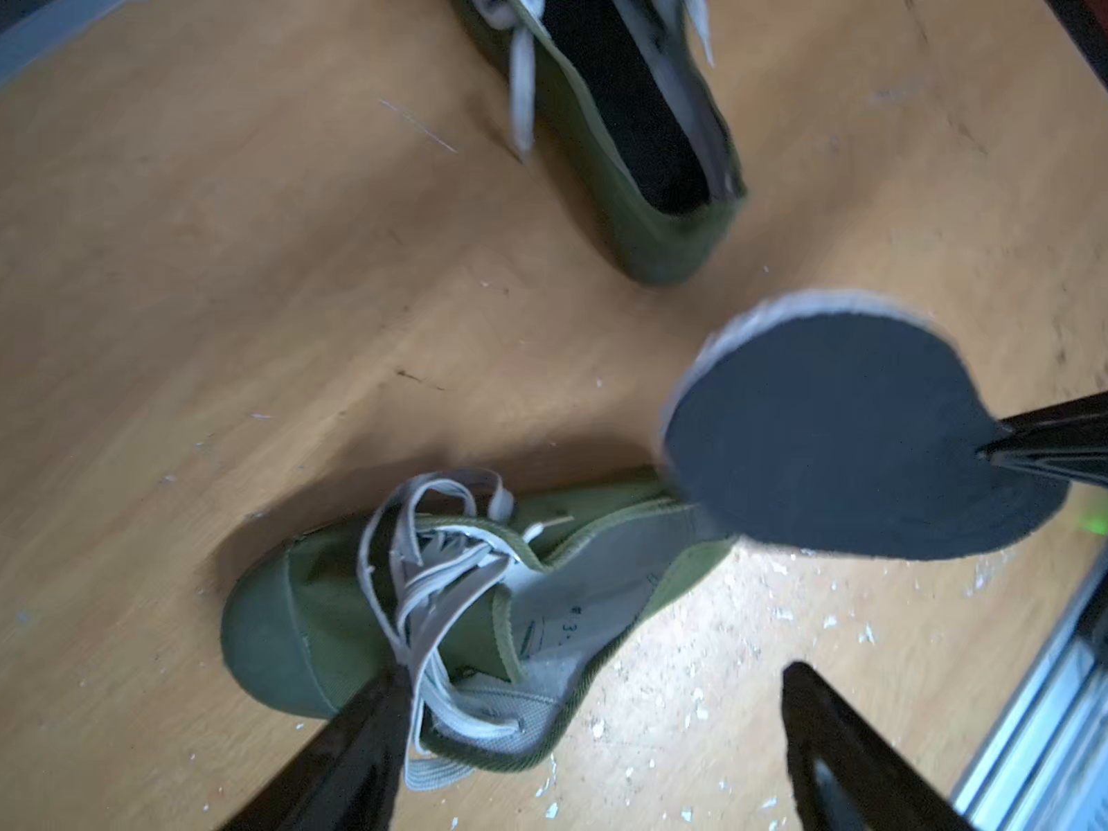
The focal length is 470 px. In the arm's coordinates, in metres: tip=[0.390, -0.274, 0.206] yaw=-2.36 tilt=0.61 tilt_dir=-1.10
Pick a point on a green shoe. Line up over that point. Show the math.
Green shoe: pixel (507, 595)
Going straight down, the gripper lands at: (526, 570)
Error right in the picture: about -0.008 m
Error up in the picture: about -0.009 m
Picture right, in the arm's axes = (cos(yaw), sin(yaw)) = (cos(-2.36), sin(-2.36)) = (-0.710, -0.704)
Picture up, in the arm's axes = (-sin(yaw), cos(yaw)) = (0.704, -0.710)
Move = error right * picture right + error up * picture up = -0.008 * (-0.710, -0.704) + (-0.009) * (0.704, -0.710) = (-0.001, 0.012) m
Target = tip + move = (0.390, -0.274) + (-0.001, 0.012) = (0.389, -0.262) m
Distance to move = sqrt((-0.001)^2 + 0.012^2) = 0.012 m
Lined up before the move (within 0.02 m)? 0.012 < 0.02, so yes
